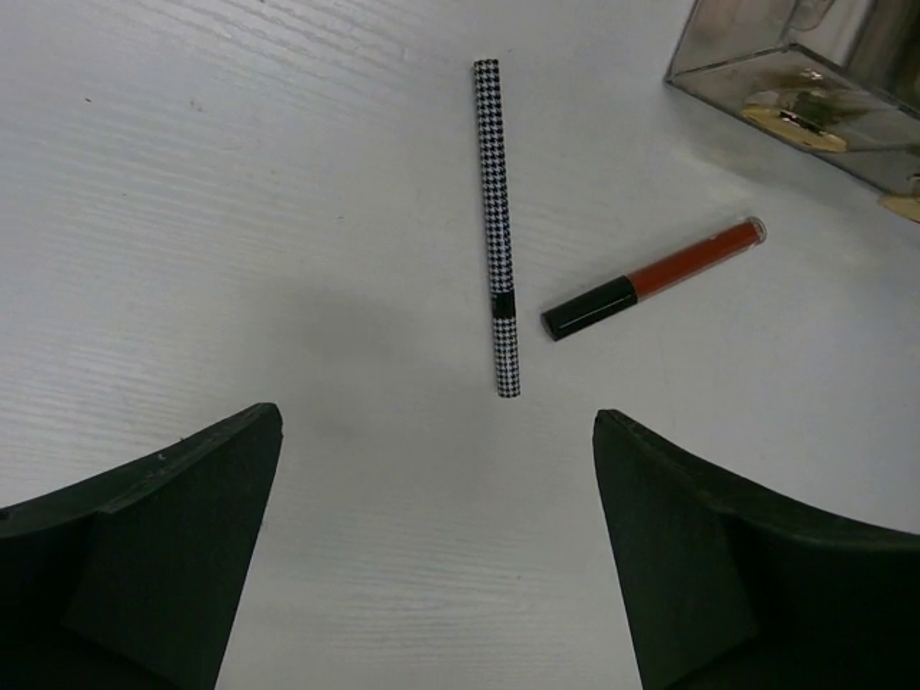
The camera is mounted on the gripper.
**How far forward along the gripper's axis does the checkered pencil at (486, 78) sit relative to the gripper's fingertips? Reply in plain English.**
Close to 12.0 cm.

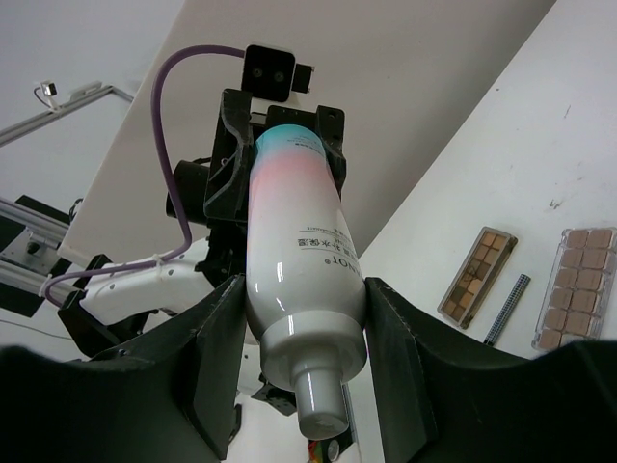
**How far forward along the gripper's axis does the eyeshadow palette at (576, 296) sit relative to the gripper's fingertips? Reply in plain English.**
Close to 10.4 cm.

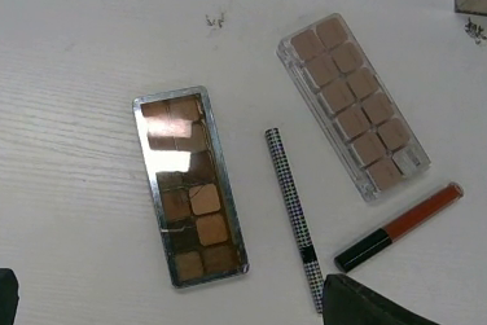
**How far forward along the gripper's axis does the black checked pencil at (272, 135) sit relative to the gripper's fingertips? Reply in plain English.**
Close to 18.4 cm.

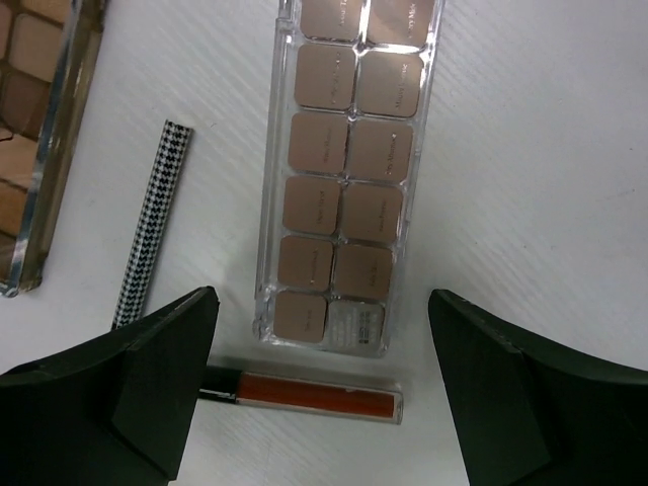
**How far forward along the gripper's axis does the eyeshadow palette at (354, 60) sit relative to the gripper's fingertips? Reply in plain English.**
Close to 4.5 cm.

